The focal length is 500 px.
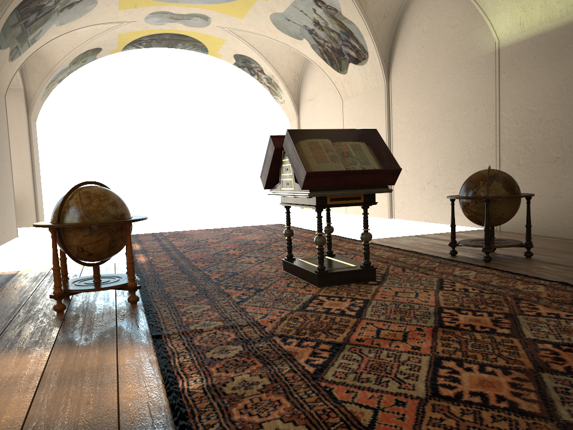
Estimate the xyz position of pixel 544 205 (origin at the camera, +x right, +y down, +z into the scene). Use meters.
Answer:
(5.22, -0.40, 10.05)

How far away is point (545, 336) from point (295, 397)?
2194 millimetres

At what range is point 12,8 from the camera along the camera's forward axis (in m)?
11.8

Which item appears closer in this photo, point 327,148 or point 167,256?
point 327,148

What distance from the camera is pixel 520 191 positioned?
7542mm

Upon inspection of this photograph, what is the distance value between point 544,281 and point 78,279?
222 inches

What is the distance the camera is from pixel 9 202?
1422cm

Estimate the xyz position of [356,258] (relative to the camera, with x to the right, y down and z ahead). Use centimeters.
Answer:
(114, 55, 809)

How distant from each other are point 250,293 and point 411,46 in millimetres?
10859

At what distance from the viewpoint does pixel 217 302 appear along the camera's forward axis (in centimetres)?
553

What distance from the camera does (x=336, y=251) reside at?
906 cm

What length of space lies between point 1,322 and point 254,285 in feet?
9.33

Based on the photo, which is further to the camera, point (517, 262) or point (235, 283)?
point (517, 262)

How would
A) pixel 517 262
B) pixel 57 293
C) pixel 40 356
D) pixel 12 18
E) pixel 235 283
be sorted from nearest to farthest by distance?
pixel 40 356, pixel 57 293, pixel 235 283, pixel 517 262, pixel 12 18

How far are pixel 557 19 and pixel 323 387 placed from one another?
9.39 m

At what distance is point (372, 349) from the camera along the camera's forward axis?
3.80 m

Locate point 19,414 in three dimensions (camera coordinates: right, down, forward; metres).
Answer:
(-1.63, 1.15, 3.02)

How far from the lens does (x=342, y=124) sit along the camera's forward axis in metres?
18.4

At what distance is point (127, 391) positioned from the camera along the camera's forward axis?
10.8 feet

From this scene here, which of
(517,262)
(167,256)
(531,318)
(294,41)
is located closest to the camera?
(531,318)

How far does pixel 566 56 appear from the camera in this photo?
9.32m

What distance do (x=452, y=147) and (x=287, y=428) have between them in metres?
11.4

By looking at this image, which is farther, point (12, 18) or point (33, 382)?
point (12, 18)
